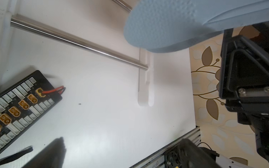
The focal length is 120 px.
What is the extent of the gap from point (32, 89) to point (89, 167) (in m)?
0.207

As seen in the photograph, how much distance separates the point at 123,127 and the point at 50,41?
0.910 feet

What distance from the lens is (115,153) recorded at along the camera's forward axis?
12.98 inches

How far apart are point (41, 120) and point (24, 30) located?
0.520ft

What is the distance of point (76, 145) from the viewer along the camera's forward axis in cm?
25.6

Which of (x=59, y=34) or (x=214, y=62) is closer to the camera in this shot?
(x=59, y=34)

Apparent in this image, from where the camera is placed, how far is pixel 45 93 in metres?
0.203

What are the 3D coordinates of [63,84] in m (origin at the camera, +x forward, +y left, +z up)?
(0.241, 0.153, -0.001)

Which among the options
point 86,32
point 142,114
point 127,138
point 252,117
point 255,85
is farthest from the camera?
point 142,114

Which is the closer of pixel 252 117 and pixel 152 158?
pixel 252 117

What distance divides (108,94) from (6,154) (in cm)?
21.3

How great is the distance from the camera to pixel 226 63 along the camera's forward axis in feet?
0.544

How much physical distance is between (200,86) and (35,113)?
0.840m

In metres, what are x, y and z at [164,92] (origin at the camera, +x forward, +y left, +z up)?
(0.533, -0.127, -0.032)

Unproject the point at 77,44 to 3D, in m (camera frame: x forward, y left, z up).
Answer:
(0.264, 0.136, 0.088)

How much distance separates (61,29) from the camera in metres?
0.241

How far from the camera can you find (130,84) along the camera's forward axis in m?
0.387

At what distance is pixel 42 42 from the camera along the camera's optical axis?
0.216 meters

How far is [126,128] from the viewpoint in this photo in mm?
366

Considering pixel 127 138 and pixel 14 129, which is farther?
pixel 127 138

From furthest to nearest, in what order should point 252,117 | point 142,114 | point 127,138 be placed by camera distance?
point 142,114 > point 127,138 > point 252,117

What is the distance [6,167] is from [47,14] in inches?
10.44

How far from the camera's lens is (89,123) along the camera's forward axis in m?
0.280
